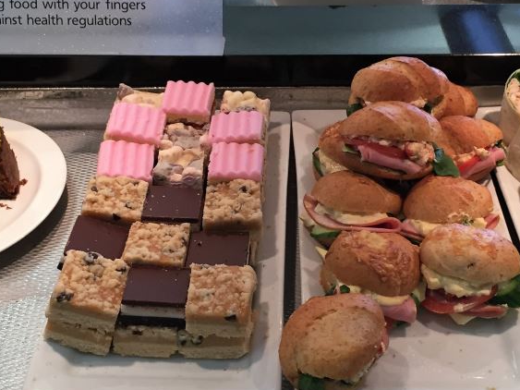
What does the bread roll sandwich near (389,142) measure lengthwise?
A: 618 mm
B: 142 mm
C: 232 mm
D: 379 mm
B

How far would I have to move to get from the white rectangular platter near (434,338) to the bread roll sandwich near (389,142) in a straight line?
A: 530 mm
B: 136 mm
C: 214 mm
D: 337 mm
C

